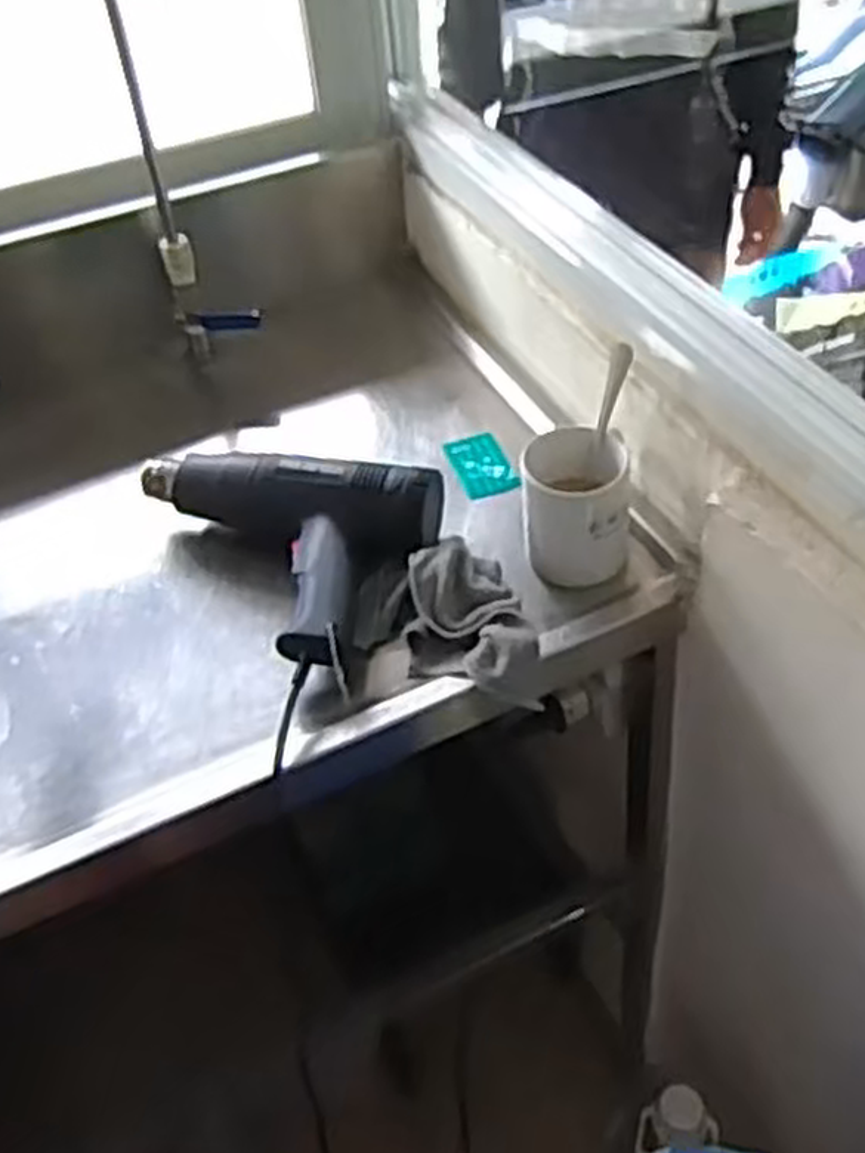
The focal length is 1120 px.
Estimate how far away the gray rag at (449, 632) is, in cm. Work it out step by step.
Endpoints: (356, 633), (538, 634)
True size: about 13.6 cm
Apparent size = sqrt((538 - 356)^2 + (634 - 633)^2) = 182 px
Distance from the camera = focal length * true size / apparent size = 1120 * 13.6 / 182 = 83.7 cm
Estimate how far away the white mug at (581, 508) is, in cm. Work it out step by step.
Endpoints: (570, 426), (580, 592)
True size: about 13.0 cm
Apparent size = sqrt((580 - 570)^2 + (592 - 426)^2) = 166 px
Distance from the camera = focal length * true size / apparent size = 1120 * 13.0 / 166 = 87.7 cm
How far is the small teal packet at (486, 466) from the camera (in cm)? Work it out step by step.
Endpoints: (465, 437), (498, 496)
True size: about 6.0 cm
Apparent size = sqrt((498 - 465)^2 + (496 - 437)^2) = 68 px
Distance from the camera = focal length * true size / apparent size = 1120 * 6.0 / 68 = 98.8 cm
